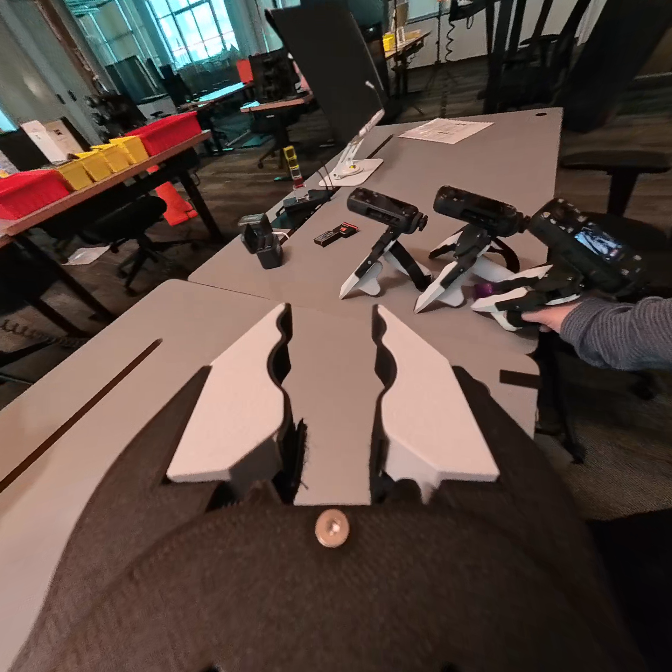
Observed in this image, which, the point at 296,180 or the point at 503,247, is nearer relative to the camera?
the point at 503,247

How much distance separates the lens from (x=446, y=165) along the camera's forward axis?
0.868 metres

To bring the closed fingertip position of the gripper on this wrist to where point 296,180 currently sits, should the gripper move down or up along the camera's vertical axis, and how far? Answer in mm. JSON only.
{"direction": "up", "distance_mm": 440}

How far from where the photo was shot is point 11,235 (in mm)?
1155

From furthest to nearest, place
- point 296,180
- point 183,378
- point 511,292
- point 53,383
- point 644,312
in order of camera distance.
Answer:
point 296,180 > point 53,383 > point 183,378 > point 511,292 > point 644,312

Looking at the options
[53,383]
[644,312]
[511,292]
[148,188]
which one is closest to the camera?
[644,312]

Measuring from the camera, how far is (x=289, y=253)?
27.22 inches

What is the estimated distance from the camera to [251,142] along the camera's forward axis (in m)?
4.652

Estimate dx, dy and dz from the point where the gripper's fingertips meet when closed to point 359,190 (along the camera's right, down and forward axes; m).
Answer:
(0.037, -0.220, 0.304)

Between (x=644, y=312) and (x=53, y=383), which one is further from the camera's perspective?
(x=53, y=383)

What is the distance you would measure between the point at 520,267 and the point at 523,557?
563 millimetres

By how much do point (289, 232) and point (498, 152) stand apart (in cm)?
67.8

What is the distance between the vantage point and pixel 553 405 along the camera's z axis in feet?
3.330

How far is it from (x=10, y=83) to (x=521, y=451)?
8.512 meters

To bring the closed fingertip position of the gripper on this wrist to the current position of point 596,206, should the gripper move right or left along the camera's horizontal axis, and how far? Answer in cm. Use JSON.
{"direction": "right", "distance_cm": 162.0}

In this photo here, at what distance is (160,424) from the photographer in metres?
0.073

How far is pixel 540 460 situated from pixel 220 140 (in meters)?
6.397

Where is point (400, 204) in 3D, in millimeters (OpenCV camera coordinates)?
(101, -205, 441)

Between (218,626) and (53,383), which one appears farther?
(53,383)

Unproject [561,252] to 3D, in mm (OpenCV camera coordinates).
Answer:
(239, -89, 299)

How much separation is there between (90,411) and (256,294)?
0.338 metres

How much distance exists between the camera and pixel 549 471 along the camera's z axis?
6.3 centimetres

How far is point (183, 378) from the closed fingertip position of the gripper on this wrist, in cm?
38.4

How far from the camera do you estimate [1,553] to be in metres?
0.315

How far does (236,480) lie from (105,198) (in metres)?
1.938

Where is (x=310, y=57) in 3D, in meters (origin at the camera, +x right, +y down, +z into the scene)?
(-0.061, -0.663, 0.672)

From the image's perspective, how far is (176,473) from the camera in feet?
0.205
